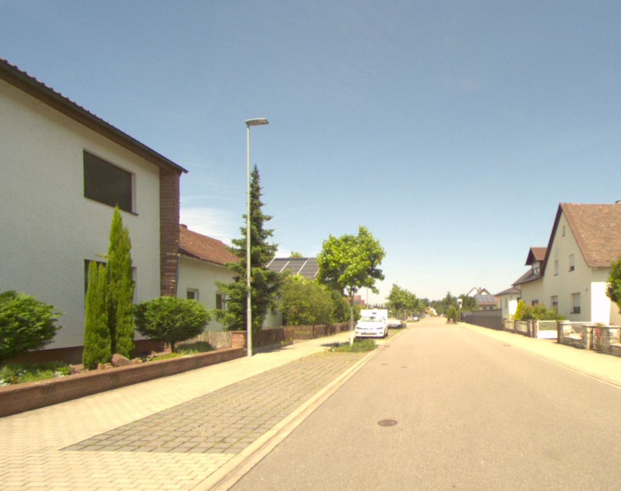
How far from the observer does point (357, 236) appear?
18.0m

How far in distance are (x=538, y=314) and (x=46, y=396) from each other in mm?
25477

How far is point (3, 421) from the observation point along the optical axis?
6.78m

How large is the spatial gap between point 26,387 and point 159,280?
786cm

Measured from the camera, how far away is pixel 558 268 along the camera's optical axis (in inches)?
1046

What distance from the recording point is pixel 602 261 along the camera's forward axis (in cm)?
2082

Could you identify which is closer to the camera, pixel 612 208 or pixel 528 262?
pixel 612 208

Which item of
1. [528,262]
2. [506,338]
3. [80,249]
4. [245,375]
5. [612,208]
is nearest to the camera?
[245,375]

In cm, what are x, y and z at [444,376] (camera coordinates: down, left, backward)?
(308, -316, -888)

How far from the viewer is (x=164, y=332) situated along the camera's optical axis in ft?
39.3

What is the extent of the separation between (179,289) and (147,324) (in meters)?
4.71

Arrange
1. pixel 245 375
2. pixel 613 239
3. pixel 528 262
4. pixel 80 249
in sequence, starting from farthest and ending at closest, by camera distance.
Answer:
pixel 528 262
pixel 613 239
pixel 80 249
pixel 245 375

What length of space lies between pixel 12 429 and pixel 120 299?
4704 millimetres

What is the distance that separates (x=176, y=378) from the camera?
35.1 ft

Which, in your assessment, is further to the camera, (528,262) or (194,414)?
(528,262)

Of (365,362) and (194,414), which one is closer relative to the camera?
(194,414)

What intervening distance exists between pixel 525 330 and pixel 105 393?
22321 millimetres

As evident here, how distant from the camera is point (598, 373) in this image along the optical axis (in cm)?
834

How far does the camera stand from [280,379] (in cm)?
1012

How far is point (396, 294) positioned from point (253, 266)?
28.3m

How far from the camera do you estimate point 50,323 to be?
8429mm

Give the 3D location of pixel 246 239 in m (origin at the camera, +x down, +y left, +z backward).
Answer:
(-0.11, 2.03, -15.63)

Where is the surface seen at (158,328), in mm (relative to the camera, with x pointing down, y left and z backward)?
(2310, 3887, -12072)
